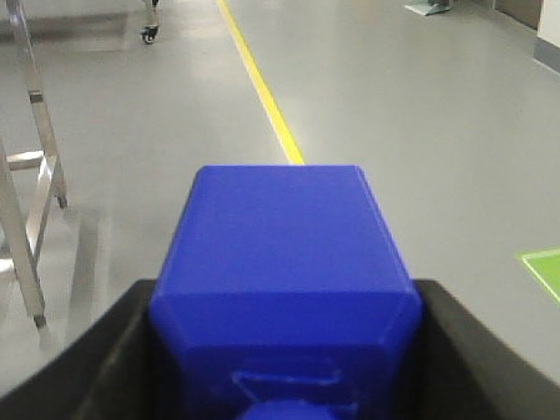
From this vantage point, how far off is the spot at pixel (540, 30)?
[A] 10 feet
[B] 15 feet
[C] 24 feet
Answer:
[A] 10 feet
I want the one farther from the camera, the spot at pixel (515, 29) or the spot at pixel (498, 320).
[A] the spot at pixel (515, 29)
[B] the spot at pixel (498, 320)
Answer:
[A] the spot at pixel (515, 29)
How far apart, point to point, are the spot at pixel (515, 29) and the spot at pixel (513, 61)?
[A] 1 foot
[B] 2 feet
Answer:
[B] 2 feet
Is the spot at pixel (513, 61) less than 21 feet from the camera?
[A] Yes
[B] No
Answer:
[A] Yes
